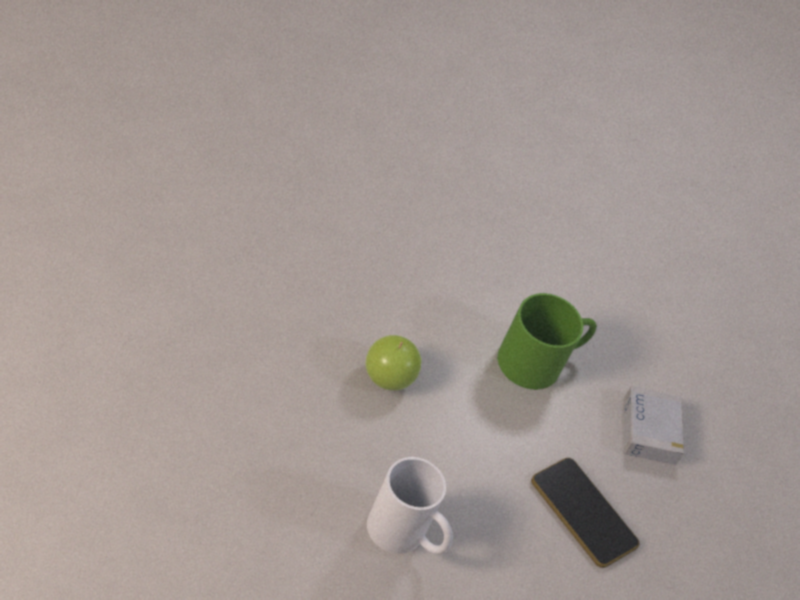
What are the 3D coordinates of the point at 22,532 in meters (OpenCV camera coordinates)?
(-0.416, 0.256, 1.772)

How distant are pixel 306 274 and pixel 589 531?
49.5 cm

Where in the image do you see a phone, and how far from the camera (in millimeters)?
[585, 512], 1961 millimeters

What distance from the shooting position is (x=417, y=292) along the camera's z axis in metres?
2.125

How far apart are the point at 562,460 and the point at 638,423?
4.58 inches

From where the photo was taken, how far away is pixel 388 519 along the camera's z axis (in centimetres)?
182.7

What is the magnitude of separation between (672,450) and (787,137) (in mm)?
700

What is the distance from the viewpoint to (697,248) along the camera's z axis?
7.556 feet

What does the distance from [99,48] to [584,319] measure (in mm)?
787

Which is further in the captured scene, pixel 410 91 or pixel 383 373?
pixel 410 91

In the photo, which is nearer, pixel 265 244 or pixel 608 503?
pixel 608 503

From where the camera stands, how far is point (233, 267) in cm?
207.5

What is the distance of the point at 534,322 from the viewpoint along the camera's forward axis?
209.5cm

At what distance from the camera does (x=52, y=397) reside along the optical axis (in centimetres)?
188.8

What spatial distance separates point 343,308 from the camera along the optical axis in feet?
6.815

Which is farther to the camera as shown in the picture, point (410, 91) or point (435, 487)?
point (410, 91)

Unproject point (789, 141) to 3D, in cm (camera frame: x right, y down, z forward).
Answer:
(60.6, -24.6, 249.9)

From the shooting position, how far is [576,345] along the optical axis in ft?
6.880
